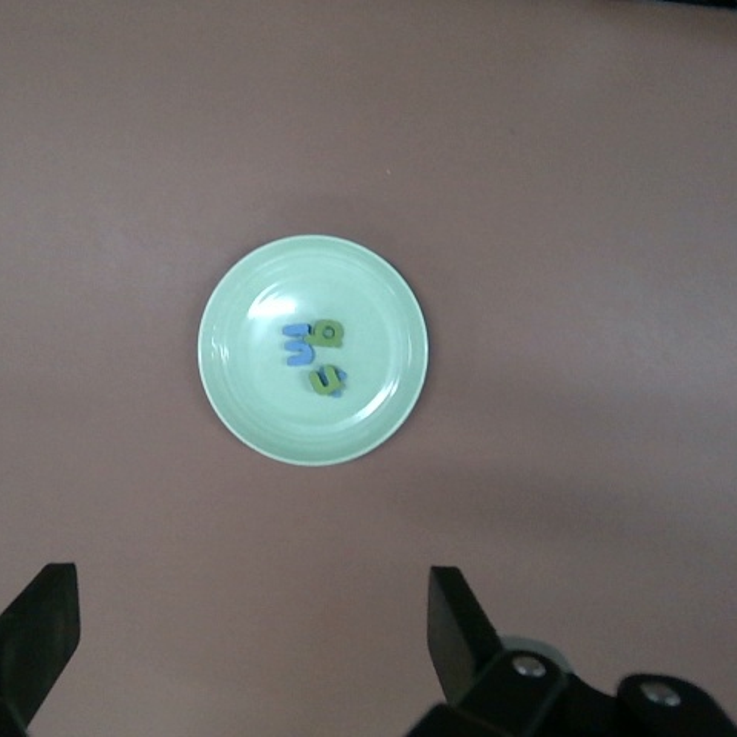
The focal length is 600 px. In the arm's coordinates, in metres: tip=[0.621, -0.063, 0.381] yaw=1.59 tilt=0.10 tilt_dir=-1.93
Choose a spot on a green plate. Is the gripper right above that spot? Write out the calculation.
Green plate: pixel (321, 399)
Going straight down, the gripper lands at: (318, 421)
Offset right in the image ≈ 0.003 m
Offset up in the image ≈ 0.019 m
Image right, in the arm's axes = (cos(yaw), sin(yaw)) = (cos(1.59), sin(1.59)) = (-0.019, 1.000)
Image up, in the arm's axes = (-sin(yaw), cos(yaw)) = (-1.000, -0.019)
Move = offset right · image right + offset up · image up = 0.003 · (-0.019, 1.000) + 0.019 · (-1.000, -0.019) = (-0.019, 0.003) m
New position = tip + move = (0.621, -0.063) + (-0.019, 0.003) = (0.602, -0.060) m
Distance to move = √((-0.019)² + 0.003²) = 0.019 m
Lined up (within 0.02 m)? 0.019 < 0.02, so yes
